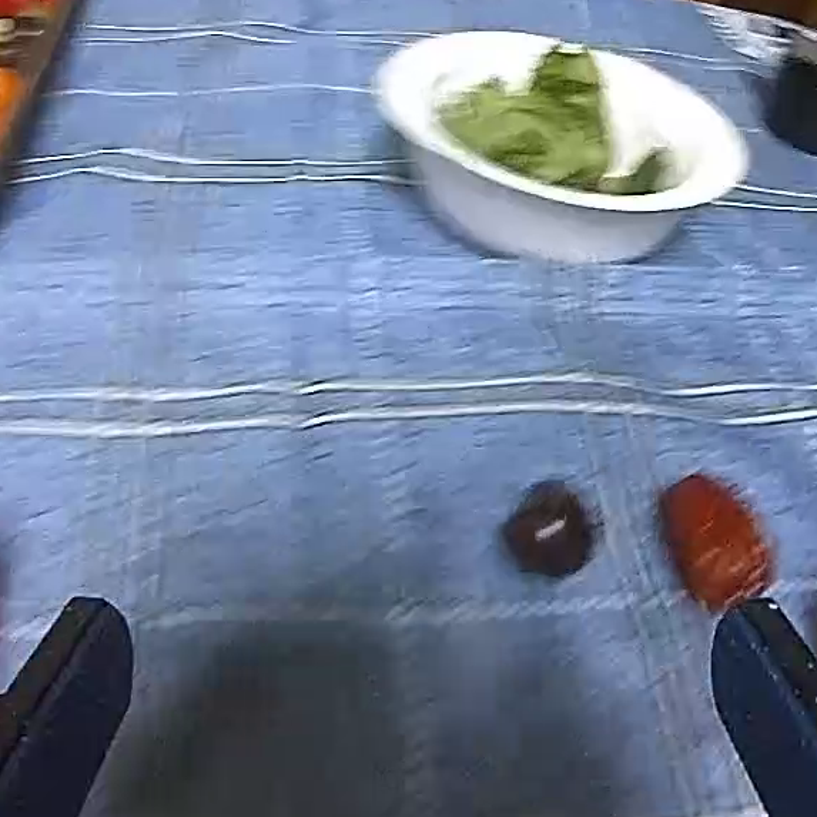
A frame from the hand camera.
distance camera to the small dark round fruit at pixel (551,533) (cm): 23.6
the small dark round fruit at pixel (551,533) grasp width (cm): 2.5
